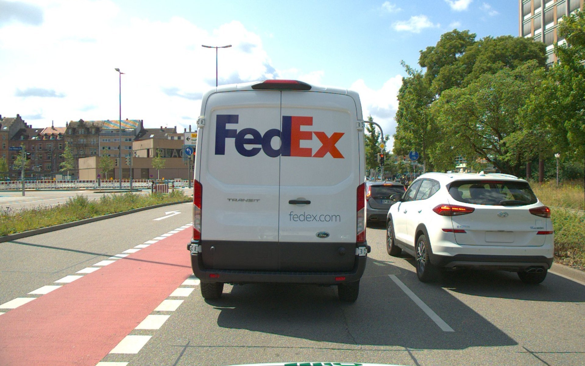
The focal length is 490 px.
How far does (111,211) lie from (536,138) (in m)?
24.1

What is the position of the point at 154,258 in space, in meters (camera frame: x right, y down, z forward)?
(-2.70, 1.41, 9.32)

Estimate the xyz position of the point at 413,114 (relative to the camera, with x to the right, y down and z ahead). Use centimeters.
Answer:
(497, -265, 2099)

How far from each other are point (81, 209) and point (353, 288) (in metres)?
14.0

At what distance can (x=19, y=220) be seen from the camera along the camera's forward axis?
12.7m

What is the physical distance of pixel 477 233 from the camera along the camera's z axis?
683 centimetres

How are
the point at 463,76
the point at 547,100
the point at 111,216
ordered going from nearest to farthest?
the point at 111,216 → the point at 547,100 → the point at 463,76

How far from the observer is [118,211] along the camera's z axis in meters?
18.8

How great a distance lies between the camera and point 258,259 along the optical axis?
5.26 m

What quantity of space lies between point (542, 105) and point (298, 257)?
17188mm

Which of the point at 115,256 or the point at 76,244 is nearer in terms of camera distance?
the point at 115,256

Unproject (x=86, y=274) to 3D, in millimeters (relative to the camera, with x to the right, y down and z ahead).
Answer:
(-3324, 1411, 7753)

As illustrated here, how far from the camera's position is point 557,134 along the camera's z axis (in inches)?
761

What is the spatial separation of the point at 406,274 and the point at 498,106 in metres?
27.9

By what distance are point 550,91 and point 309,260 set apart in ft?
55.3

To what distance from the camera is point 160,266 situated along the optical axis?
860cm

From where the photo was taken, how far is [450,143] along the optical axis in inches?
1244

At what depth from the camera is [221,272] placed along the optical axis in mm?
5218

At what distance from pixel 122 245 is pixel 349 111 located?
7.37 metres

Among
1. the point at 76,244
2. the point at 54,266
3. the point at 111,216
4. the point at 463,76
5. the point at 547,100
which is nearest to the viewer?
the point at 54,266

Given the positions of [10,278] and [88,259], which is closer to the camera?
[10,278]

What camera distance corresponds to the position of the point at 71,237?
1226cm

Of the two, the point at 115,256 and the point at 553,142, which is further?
the point at 553,142
